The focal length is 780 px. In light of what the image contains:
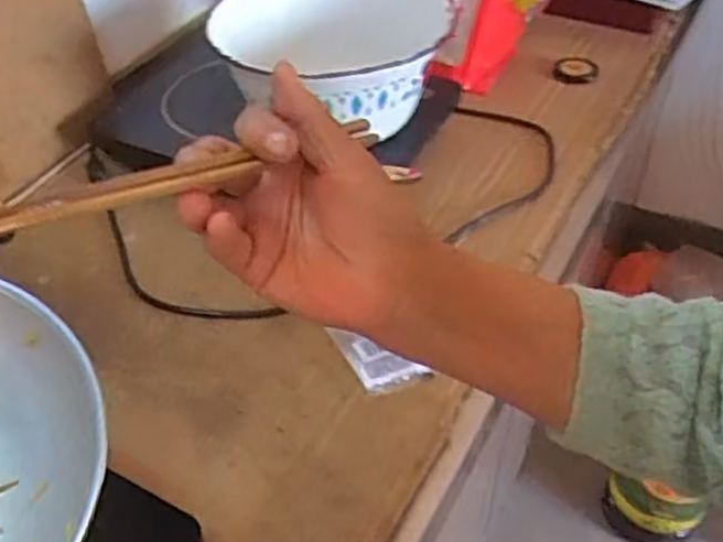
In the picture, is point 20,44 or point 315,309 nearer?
point 315,309

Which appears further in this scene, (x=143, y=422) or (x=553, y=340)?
(x=143, y=422)

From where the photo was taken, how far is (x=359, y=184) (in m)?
0.34

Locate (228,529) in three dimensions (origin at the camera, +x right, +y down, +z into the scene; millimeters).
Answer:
(-97, 189, 567)

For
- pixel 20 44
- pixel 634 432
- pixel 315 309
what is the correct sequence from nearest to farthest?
1. pixel 315 309
2. pixel 634 432
3. pixel 20 44

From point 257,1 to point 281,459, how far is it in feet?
1.79

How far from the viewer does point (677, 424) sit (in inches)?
15.35

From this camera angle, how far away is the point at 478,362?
382mm

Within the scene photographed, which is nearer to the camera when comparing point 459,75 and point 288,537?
point 288,537

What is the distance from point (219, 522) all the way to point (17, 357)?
0.19 m

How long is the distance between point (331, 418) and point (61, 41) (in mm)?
596

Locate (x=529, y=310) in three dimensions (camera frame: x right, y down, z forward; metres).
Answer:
(0.079, 0.019, 0.379)

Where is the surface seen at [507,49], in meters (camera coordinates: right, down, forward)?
(0.185, -0.284, 1.025)

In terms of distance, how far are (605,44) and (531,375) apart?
85.1 centimetres

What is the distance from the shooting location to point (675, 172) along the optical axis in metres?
1.59

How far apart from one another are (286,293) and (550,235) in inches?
20.13

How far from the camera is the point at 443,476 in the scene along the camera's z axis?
607 millimetres

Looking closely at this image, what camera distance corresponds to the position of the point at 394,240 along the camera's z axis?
0.35 metres

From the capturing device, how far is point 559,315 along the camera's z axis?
38.1 cm

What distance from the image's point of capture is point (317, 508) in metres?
0.58

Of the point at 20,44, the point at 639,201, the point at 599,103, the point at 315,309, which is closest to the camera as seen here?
the point at 315,309

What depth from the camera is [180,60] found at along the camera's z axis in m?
1.12

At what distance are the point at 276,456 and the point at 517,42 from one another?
64.6cm
